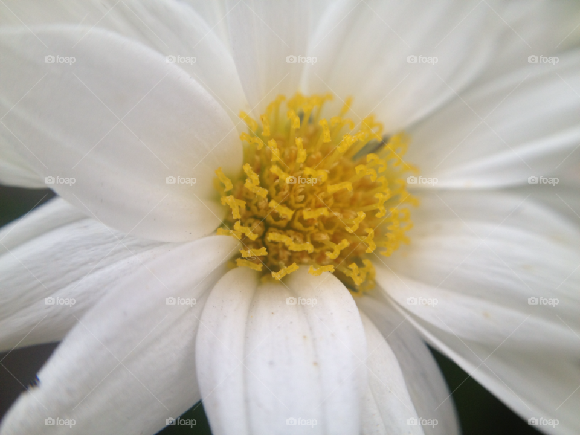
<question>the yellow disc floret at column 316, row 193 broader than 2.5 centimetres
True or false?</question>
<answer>false</answer>
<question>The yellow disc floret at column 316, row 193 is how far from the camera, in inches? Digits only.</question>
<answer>1.5</answer>
